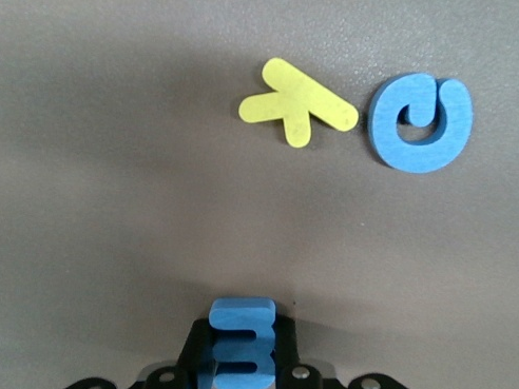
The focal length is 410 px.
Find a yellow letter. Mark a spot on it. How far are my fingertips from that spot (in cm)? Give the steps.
Where the fingertips would meet: at (243, 344), depth ≈ 16.4 cm
Yellow letter: at (296, 103), depth ≈ 12.6 cm
Ahead = object depth − fingertip depth = 12.6 − 16.4 = -3.8 cm
Right of the fingertips ≈ 1.9 cm
Down from the fingertips ≈ -8.8 cm
Distance = √(ahead² + right² + down²) = √((-3.8)² + 1.9² + (-8.8)²) = 9.8 cm
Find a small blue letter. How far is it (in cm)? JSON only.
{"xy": [243, 345], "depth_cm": 14.8}
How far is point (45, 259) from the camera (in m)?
0.15
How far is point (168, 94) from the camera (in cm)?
13.3
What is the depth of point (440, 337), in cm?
15.5
